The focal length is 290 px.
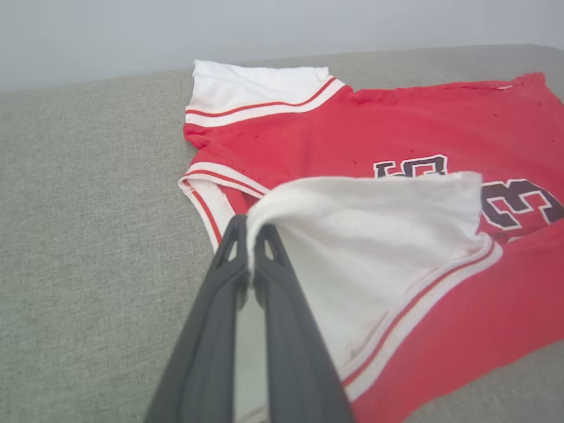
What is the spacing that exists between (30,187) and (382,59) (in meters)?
0.415

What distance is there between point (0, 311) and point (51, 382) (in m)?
0.058

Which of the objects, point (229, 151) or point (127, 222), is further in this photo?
point (229, 151)

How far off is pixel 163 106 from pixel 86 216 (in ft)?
0.456

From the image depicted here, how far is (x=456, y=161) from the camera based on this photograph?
267 millimetres

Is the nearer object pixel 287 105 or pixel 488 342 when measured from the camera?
pixel 488 342

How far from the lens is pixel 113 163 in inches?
8.99

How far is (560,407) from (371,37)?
61.2 centimetres

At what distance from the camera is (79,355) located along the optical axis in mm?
152

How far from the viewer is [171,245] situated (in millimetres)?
194

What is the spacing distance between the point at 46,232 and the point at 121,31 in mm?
392

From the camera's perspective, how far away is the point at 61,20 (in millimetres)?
383

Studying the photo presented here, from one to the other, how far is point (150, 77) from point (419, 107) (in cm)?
29.7

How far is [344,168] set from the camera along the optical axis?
0.246m

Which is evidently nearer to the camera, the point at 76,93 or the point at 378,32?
the point at 76,93

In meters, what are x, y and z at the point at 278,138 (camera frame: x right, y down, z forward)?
(-0.004, -0.063, 0.249)

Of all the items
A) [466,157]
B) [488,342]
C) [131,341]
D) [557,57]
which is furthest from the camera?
[557,57]

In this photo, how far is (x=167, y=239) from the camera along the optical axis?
0.642ft

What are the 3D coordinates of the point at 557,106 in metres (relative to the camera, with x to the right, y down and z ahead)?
(0.338, -0.129, 0.354)

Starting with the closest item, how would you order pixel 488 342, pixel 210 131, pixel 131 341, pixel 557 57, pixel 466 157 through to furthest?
pixel 131 341 → pixel 488 342 → pixel 210 131 → pixel 466 157 → pixel 557 57

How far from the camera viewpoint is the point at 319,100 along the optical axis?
28.6 cm

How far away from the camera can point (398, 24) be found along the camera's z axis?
54.9 cm

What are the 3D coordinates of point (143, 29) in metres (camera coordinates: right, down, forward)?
(-0.223, -0.294, 0.433)
